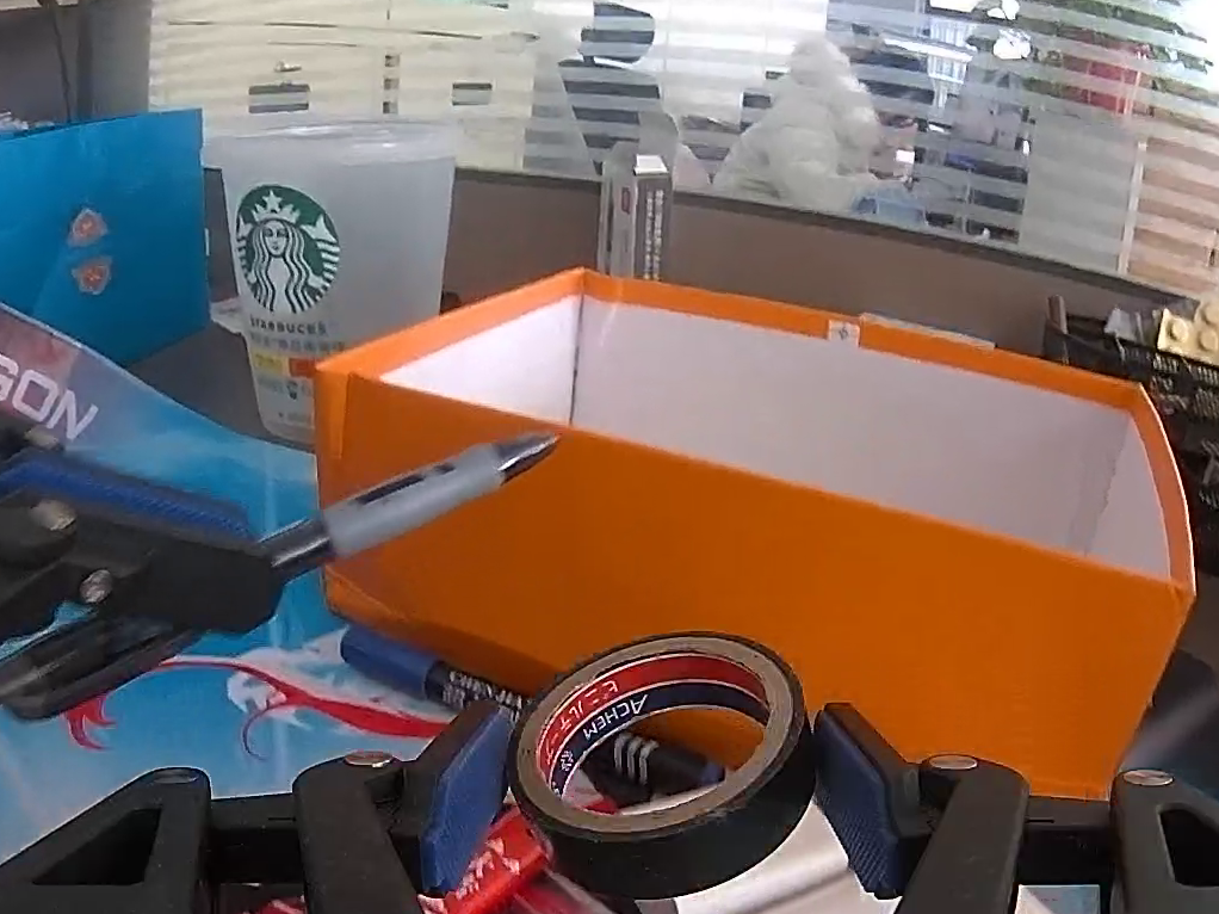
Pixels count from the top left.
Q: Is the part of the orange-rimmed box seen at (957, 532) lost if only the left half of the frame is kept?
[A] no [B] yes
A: B
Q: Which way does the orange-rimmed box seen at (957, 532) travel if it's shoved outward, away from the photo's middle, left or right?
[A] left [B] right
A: B
